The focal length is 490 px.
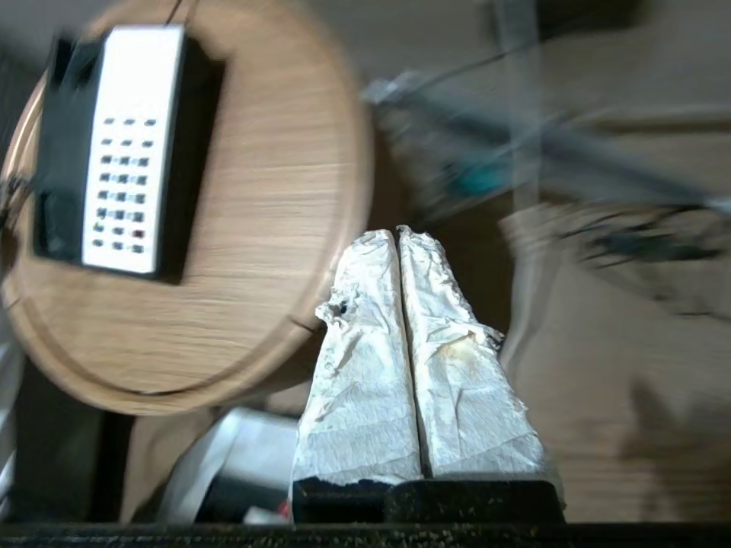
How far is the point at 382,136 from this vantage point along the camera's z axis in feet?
1.146

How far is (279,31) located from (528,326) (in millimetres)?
691

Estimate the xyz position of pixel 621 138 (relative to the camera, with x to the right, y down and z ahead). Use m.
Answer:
(0.383, -0.203, 0.742)

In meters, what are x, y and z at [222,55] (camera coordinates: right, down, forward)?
(-0.114, -0.173, 0.384)

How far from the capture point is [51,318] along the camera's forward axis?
1.484ft

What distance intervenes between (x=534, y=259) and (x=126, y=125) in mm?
735

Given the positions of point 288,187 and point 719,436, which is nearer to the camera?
point 288,187

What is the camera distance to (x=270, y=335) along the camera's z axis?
36.1cm

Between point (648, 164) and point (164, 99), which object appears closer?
point (164, 99)

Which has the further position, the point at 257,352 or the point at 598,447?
the point at 598,447

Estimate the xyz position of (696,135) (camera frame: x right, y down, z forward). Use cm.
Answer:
(47.8, -20.1, 71.7)

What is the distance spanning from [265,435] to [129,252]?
44.6 centimetres

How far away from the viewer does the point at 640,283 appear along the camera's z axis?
2.789 ft

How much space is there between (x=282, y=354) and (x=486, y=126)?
0.506m

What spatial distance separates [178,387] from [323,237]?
17.0cm

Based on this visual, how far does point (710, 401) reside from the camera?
0.790 metres

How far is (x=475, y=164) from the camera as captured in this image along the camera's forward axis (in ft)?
2.558

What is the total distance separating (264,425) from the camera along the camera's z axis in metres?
0.739

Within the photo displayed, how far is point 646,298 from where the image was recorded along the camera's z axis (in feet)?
2.770

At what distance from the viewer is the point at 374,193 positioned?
0.345 meters

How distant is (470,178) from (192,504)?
685mm
